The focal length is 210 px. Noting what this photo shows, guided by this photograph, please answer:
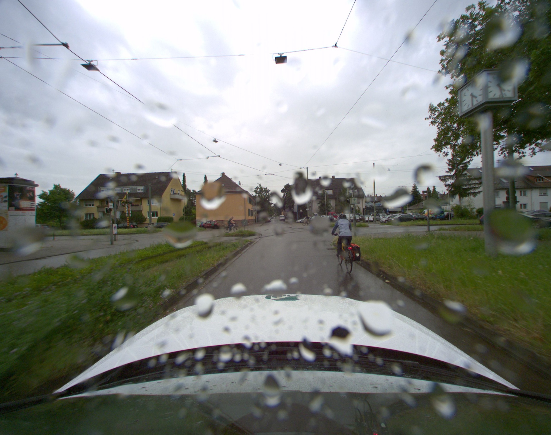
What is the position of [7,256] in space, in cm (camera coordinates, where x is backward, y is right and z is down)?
(-996, -1316, 190)

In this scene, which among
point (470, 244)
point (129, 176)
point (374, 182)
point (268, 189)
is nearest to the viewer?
point (470, 244)

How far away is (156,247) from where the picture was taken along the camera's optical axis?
9895mm

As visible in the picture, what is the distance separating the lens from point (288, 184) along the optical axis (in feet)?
213

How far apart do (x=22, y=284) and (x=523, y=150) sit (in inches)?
932

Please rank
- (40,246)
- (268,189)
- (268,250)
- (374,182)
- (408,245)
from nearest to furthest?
1. (408,245)
2. (268,250)
3. (40,246)
4. (374,182)
5. (268,189)

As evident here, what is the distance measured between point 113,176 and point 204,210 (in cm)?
2861

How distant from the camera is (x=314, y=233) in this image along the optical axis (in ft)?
63.1

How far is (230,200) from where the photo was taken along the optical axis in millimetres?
41456

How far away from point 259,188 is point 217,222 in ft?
108

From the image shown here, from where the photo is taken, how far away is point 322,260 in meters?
7.40

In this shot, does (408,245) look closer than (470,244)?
Yes

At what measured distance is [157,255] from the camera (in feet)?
27.6

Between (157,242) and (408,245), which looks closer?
(408,245)

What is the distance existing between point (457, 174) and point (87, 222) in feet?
246

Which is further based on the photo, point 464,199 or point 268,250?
point 464,199

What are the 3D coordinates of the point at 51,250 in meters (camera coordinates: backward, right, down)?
(-11.68, -12.93, 1.94)

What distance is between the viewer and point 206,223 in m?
36.8

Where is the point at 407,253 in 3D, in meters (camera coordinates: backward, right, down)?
(-5.61, 3.48, 0.99)

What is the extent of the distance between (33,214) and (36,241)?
1622 millimetres

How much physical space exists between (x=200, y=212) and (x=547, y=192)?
7353cm

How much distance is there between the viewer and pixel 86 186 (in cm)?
4760

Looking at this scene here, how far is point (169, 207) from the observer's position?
48090mm
